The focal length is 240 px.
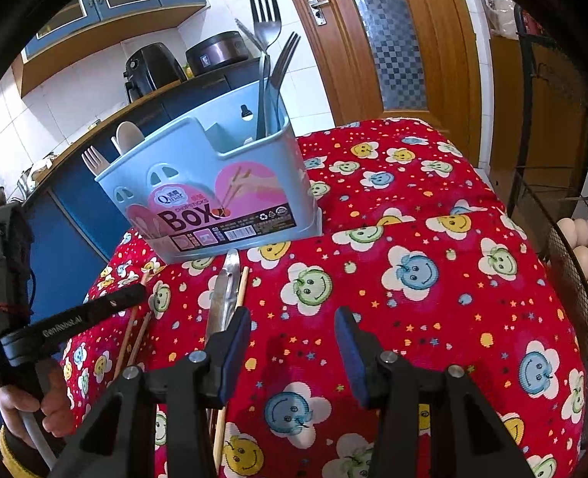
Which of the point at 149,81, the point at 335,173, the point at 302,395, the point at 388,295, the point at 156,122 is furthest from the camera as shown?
the point at 149,81

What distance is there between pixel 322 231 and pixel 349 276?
0.238ft

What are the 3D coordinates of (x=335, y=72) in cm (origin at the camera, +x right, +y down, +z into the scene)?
(22.1, -88.1, 100.5)

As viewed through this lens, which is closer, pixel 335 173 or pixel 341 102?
pixel 335 173

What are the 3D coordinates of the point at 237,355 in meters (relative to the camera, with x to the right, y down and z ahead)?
(-0.022, 0.046, 0.083)

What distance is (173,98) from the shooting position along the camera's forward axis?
0.646 m

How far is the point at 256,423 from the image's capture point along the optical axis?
0.106m

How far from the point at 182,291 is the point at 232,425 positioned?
128 millimetres

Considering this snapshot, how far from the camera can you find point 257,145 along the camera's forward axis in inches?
5.66

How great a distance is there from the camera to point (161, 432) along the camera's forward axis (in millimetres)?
104

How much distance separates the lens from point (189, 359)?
70 mm

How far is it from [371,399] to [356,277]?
3.83 inches

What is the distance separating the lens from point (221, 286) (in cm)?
18.6

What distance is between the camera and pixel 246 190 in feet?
0.550

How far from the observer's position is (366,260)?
159mm

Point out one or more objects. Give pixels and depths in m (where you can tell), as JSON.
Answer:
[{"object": "light blue cutlery box", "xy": [214, 186], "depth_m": 0.164}, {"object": "metal utensil", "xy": [224, 293], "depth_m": 0.182}, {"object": "wire basket", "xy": [567, 255]}, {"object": "pale plastic spoon", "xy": [128, 134], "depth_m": 0.142}]

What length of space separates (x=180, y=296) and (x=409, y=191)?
0.241 meters
